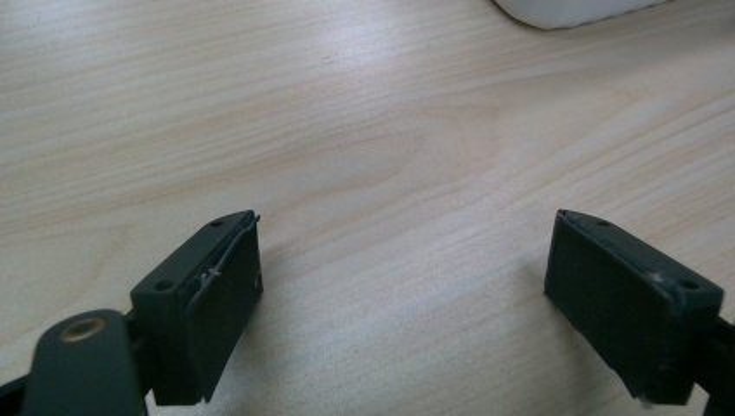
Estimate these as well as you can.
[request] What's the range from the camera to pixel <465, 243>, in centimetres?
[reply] 11 centimetres
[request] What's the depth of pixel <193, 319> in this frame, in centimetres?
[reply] 6 centimetres
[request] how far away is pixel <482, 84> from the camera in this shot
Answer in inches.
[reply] 6 inches
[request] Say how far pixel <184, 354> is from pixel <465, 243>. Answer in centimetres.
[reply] 8 centimetres
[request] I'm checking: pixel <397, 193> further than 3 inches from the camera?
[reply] yes
